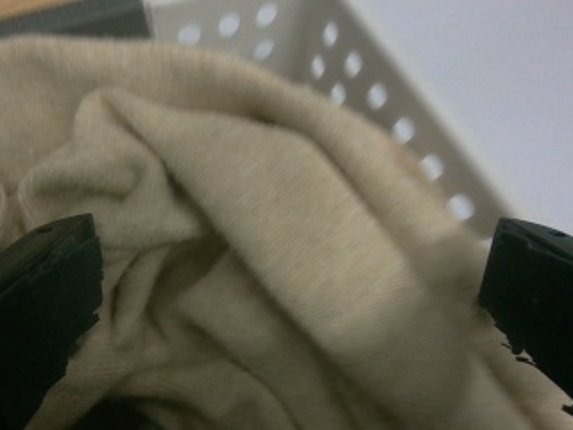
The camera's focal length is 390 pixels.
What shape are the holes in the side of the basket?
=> Round or oval
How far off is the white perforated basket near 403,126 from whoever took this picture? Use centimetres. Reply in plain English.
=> 13.0 cm from the camera.
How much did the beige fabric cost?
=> Can't tell from the photo
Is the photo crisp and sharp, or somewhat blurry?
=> Somewhat blurry
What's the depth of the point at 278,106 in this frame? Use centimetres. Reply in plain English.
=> It's roughly 10.7 cm from the lens.
